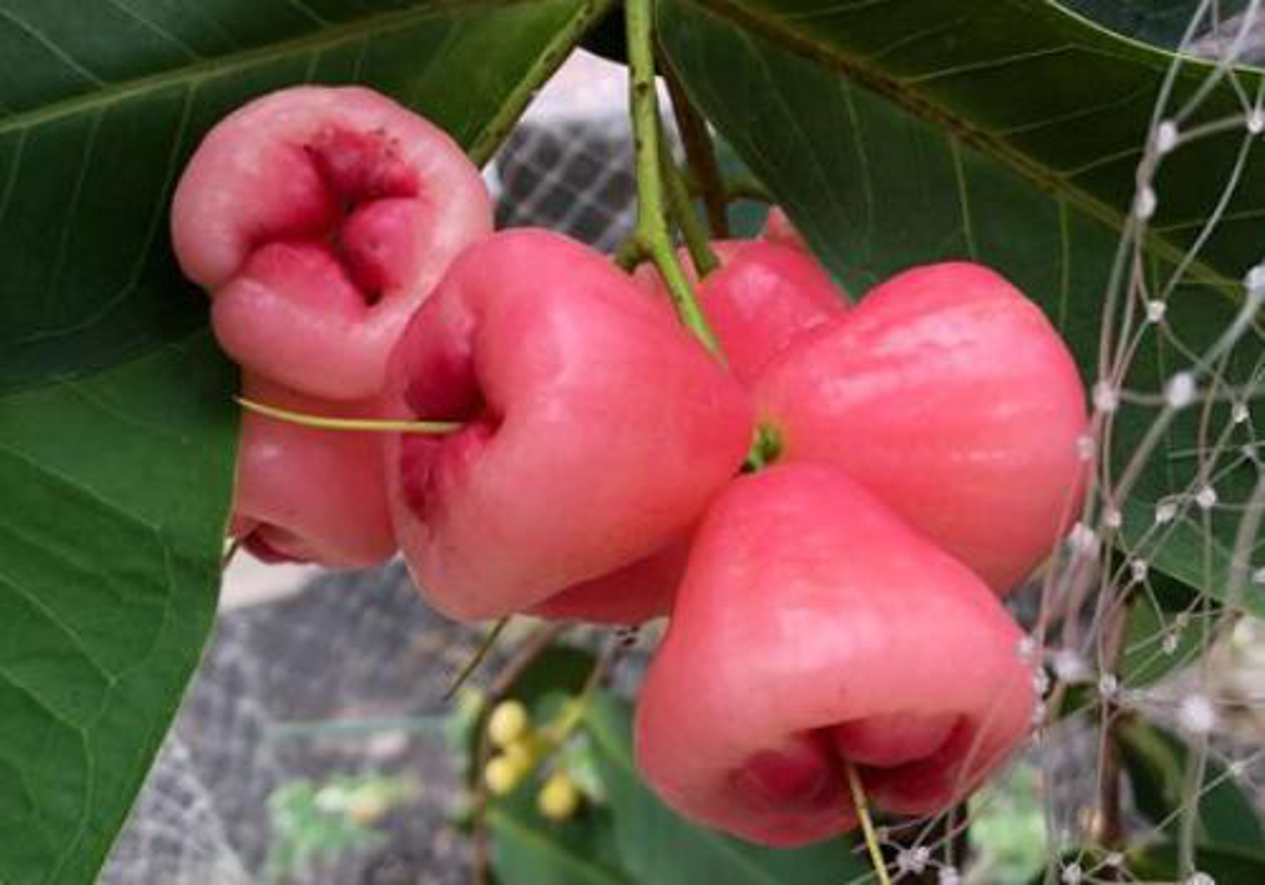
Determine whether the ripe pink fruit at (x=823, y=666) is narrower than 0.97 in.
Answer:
No.
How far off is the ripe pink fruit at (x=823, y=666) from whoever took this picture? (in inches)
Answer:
14.3
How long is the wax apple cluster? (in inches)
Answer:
5.0
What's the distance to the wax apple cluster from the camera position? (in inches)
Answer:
14.9
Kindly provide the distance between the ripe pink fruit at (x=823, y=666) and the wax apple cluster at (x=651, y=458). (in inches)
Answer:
1.4
